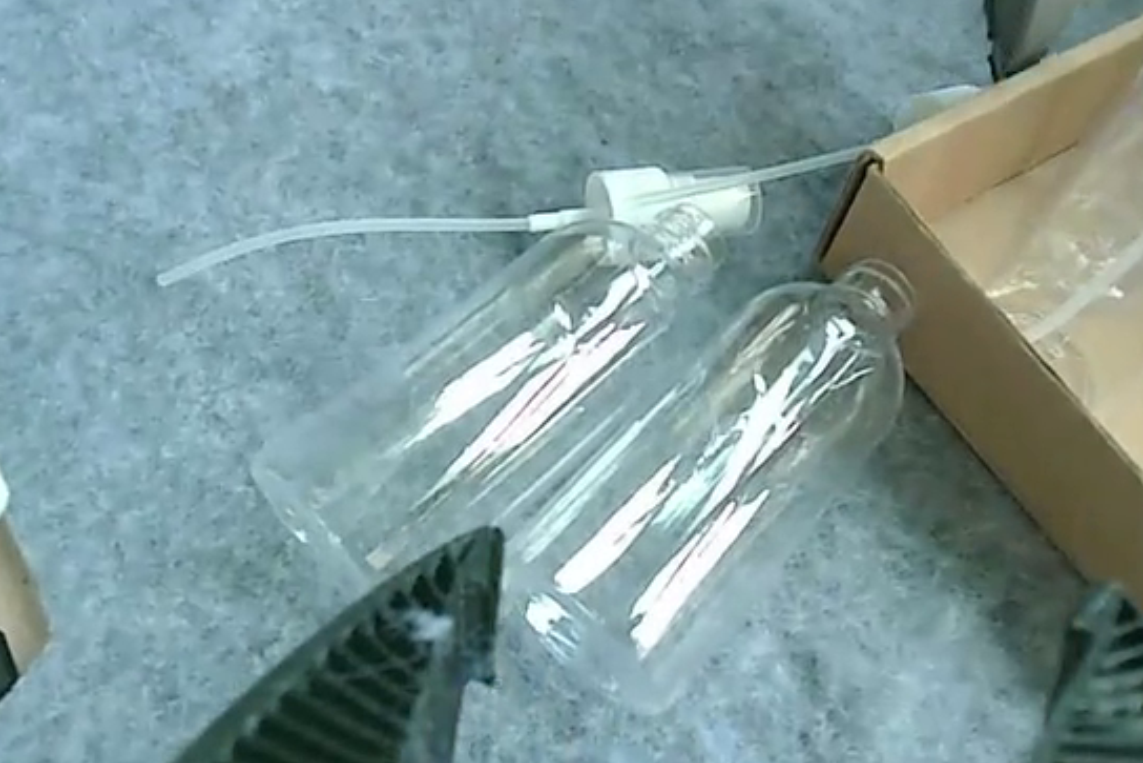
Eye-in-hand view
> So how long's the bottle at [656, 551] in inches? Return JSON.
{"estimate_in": 4.6}
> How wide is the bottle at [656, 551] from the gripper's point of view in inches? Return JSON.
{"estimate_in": 1.8}
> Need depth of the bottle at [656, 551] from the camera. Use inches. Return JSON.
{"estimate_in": 8.0}
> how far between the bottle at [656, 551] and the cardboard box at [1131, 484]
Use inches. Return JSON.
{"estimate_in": 3.7}
